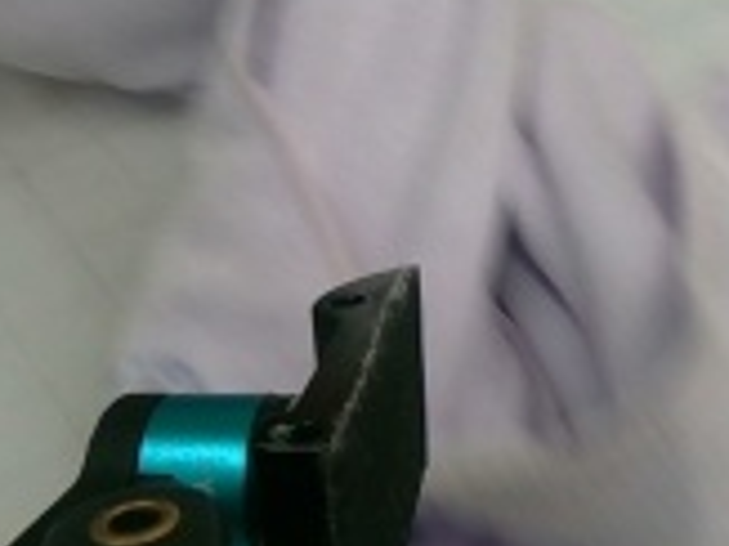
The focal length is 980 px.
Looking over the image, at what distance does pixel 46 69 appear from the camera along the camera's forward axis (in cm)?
31.7

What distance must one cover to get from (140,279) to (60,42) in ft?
0.277

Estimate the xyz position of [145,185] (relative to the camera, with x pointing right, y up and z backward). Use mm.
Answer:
(-61, 25, -294)

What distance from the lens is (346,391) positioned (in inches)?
3.10

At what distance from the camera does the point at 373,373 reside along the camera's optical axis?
8.3 centimetres

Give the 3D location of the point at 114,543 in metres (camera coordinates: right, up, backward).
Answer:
(-0.016, -0.018, -0.067)

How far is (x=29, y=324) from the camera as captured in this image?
0.862ft

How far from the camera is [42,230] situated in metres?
0.285

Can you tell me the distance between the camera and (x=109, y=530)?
0.069 m

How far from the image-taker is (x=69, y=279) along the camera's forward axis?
0.273m

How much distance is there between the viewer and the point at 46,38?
0.307m

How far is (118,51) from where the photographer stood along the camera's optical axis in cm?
30.9

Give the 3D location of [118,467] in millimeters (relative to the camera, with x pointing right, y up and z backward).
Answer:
(-19, -15, -80)
